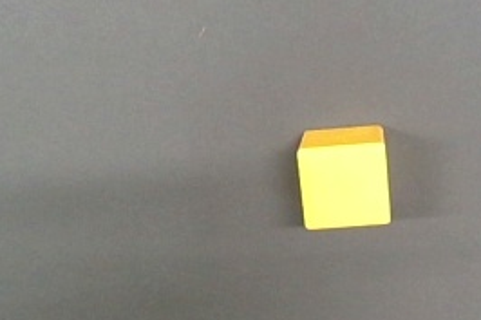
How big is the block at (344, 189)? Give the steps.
Physical span ≈ 5.9 cm
Edge pixels: (339, 129), (347, 226)
Span in pixels = √((347 - 339)² + (226 - 129)²) = 97 px
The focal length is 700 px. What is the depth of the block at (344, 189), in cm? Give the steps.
Distance = focal length · physical span / span in pixels = 700 · 5.9 / 97 = 42.6 cm
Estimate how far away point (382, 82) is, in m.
0.439
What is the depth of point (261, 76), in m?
0.439
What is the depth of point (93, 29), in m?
0.433
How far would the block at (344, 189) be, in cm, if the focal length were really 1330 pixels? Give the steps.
Distance = focal length · physical span / span in pixels = 1330 · 5.9 / 97 = 80.9 cm
